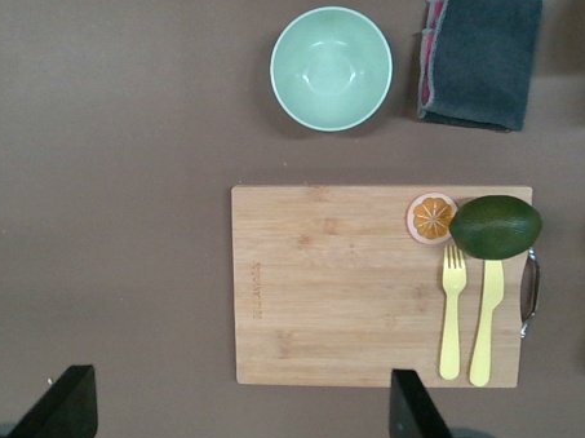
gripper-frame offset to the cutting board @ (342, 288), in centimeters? Right 8.5 centimeters, down 9.0 centimeters, forward 39.9 centimeters.
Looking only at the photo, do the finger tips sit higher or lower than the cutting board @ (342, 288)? Lower.
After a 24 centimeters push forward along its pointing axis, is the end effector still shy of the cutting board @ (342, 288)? Yep.
